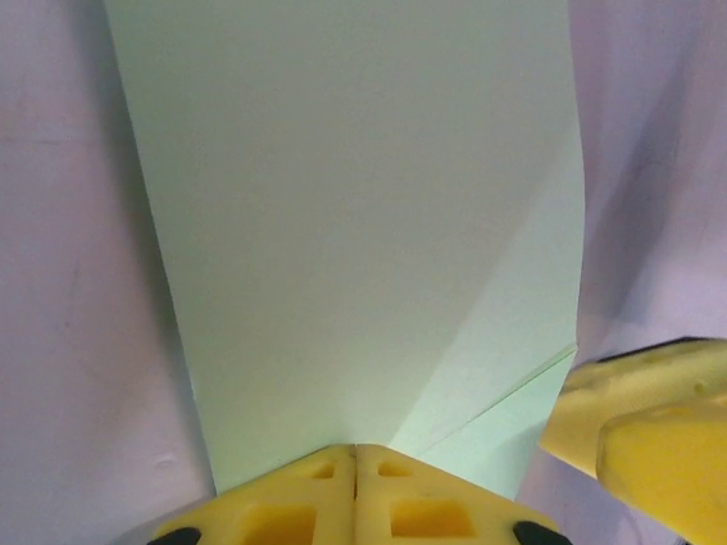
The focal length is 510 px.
[request] distance camera the point at (64, 509)
a) 4.5 inches
b) 1.2 inches
c) 2.3 inches
[reply] c
[request] Please give distance of the sheet seen at (348, 208) from the point at (621, 145).
a) 8.8 inches
b) 4.6 inches
c) 2.4 inches
[reply] b
[request] Estimate the camera's range to the sheet seen at (348, 208).
a) 1.5 inches
b) 3.2 inches
[reply] b
[request] Give an estimate of the distance between the point at (468, 180) and the point at (64, 509).
a) 2.0 inches
b) 1.2 inches
c) 3.4 inches
[reply] c
